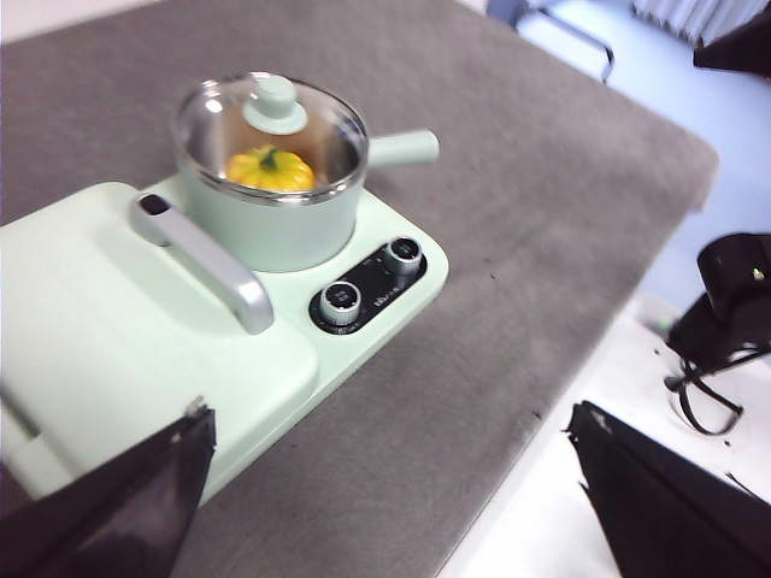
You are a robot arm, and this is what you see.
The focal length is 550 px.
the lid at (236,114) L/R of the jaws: left
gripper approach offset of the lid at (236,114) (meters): 0.369
